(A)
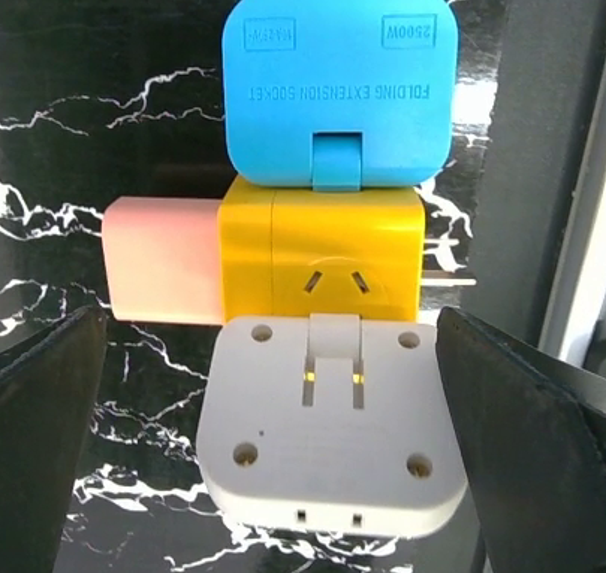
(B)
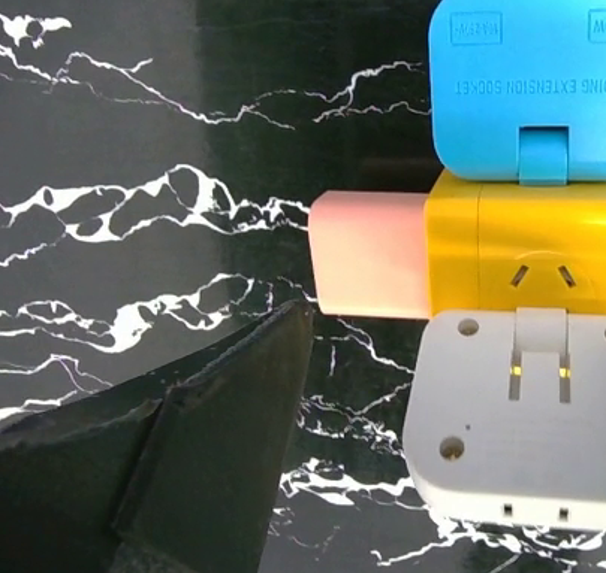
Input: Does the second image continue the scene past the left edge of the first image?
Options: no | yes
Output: yes
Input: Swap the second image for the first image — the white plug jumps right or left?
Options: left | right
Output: left
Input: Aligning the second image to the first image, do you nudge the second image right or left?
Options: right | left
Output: left
